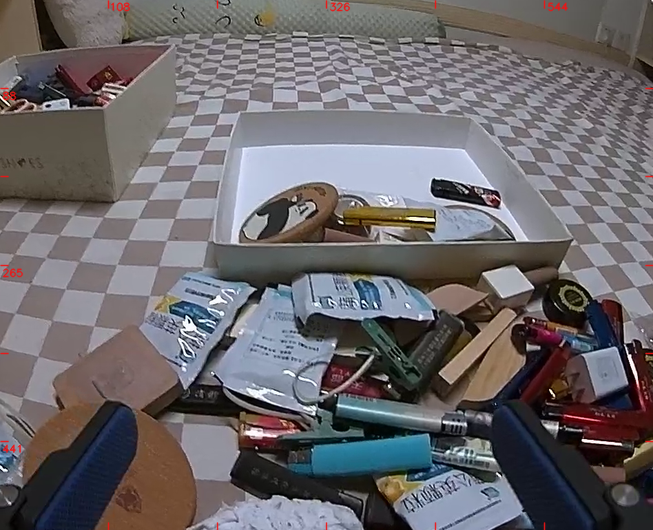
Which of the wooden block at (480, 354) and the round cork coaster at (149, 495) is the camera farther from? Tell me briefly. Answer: The wooden block sits farther back.
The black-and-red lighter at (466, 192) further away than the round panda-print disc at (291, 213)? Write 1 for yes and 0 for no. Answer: 1
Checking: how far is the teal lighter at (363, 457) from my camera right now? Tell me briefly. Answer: Close to 21.7 cm.
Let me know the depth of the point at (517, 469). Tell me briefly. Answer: Depth: 8.8 cm.
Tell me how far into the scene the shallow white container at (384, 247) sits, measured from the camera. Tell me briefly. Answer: Depth: 31.7 cm.
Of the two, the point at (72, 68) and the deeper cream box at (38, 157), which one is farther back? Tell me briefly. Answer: The point at (72, 68) is more distant.
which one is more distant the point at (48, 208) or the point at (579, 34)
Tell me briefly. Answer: That would be the point at (579, 34).
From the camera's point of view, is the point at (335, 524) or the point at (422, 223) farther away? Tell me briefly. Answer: The point at (422, 223) lies farther out.
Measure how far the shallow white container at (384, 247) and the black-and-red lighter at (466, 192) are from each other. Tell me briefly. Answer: It's about 18.4 cm.
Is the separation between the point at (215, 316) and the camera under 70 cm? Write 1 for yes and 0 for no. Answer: 1
